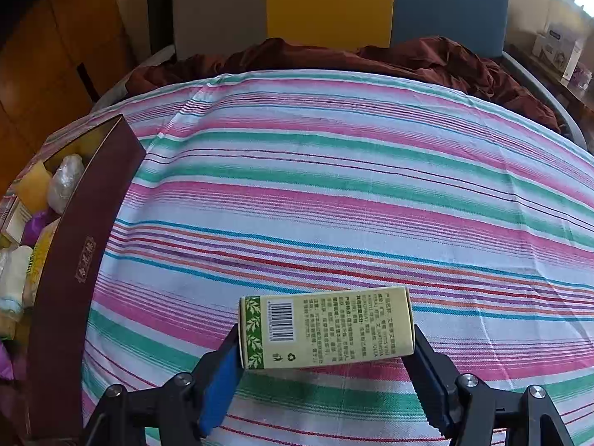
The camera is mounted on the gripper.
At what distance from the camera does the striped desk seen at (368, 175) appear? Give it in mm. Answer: about 174 millimeters
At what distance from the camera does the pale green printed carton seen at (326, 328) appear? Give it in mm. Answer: about 95 millimeters
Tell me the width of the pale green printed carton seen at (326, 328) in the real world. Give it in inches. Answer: about 1 inch
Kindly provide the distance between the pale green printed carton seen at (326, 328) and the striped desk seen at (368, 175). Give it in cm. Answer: about 12 centimeters
